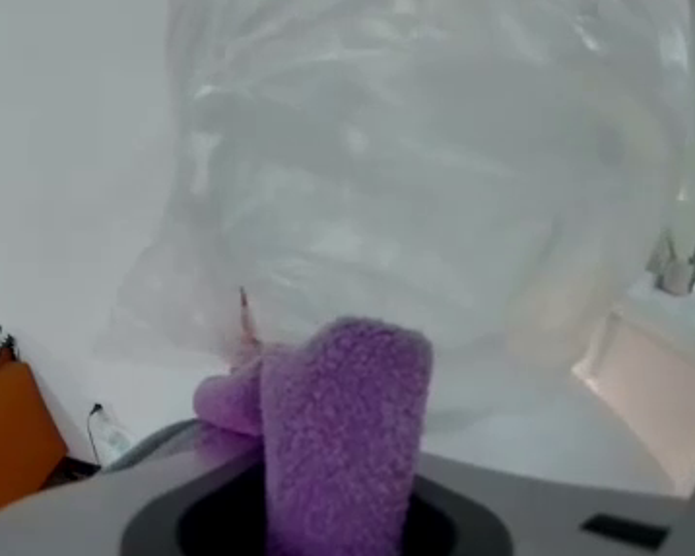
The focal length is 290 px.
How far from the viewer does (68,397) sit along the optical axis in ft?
2.015

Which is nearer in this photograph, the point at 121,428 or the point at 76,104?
the point at 76,104

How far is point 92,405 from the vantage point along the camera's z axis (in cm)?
62.7

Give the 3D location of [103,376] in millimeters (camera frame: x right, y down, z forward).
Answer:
(-650, 261, 605)

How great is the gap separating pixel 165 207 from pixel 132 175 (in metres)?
0.101

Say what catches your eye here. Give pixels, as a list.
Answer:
- cloth [336, 477]

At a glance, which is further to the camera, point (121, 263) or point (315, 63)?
point (121, 263)

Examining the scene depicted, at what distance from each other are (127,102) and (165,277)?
1.256 feet

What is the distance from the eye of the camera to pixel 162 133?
48.0cm

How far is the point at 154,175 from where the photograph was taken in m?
0.499

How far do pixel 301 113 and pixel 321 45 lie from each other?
13.2 cm

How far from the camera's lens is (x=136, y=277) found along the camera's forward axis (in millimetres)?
556

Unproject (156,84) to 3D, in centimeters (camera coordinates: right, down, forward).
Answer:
(-36.7, -39.1, 45.1)

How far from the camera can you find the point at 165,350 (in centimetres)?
59.4

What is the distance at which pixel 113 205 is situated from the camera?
50.2 cm

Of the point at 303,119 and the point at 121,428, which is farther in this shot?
the point at 121,428

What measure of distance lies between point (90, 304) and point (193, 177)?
0.413 meters

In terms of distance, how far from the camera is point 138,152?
0.482 meters
